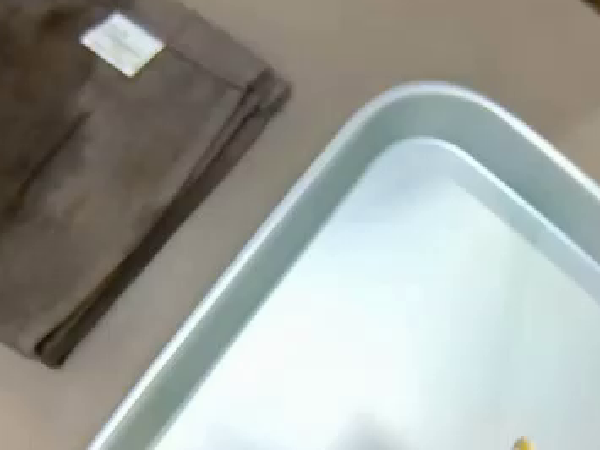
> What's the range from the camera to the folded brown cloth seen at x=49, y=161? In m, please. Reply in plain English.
The distance from the camera to the folded brown cloth seen at x=49, y=161 is 0.250 meters.
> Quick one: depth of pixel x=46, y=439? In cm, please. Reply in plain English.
Measured from the camera, pixel x=46, y=439 is 22.7 centimeters away.
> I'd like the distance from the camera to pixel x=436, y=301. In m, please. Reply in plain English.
Along the camera's viewing axis, pixel x=436, y=301 is 0.260 meters out.
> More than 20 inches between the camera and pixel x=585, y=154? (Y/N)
N.
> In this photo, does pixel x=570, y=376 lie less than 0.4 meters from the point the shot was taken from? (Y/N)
Y.
